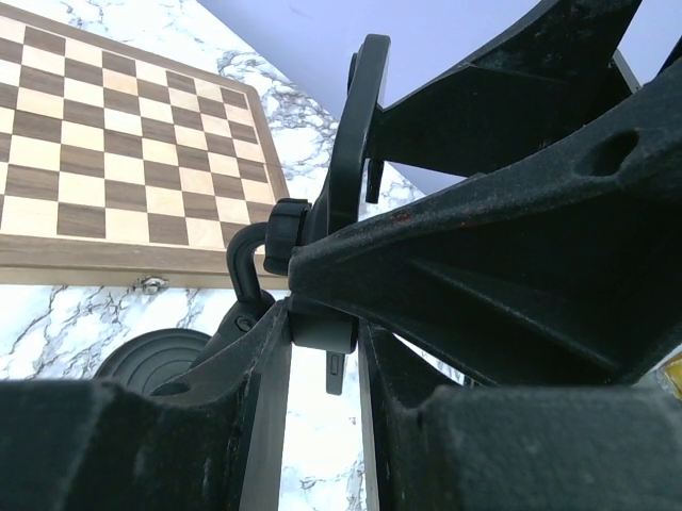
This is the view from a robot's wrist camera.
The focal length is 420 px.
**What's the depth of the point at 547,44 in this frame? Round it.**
13 cm

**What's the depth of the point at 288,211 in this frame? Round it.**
14 cm

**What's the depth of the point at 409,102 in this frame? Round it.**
15 cm

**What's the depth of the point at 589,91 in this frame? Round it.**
14 cm

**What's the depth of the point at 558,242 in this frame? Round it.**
8 cm

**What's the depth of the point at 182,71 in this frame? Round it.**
47 cm

